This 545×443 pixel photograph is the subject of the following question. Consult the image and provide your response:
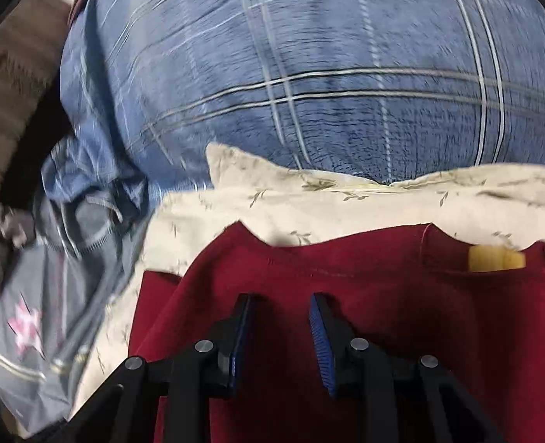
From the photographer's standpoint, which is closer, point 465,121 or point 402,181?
point 465,121

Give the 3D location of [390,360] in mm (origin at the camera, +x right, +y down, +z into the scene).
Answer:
(40, 46, 64)

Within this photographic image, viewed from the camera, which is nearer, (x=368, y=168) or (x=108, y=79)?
(x=368, y=168)

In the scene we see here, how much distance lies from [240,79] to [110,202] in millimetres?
258

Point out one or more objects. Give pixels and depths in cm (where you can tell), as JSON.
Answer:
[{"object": "red garment", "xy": [429, 342], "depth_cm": 7.8}, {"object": "plaid quilt", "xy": [331, 89], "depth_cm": 14.9}, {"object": "yellow tag", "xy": [495, 262]}, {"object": "cream pillow", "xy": [312, 210], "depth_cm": 16.5}]

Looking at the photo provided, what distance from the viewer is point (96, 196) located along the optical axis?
11.64 inches

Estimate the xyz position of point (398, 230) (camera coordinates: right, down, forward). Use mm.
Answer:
(68, 4, 117)

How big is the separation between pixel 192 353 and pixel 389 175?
0.567ft

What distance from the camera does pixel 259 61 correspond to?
16.0cm

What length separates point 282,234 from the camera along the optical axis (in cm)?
16.3

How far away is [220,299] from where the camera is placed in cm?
12.3

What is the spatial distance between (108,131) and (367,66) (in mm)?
332

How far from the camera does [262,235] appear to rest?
0.171 m

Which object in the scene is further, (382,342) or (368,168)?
(368,168)

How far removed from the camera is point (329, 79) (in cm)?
14.6

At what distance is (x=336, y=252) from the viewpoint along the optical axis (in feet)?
0.415

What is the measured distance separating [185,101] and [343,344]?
0.238m

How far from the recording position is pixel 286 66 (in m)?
0.154
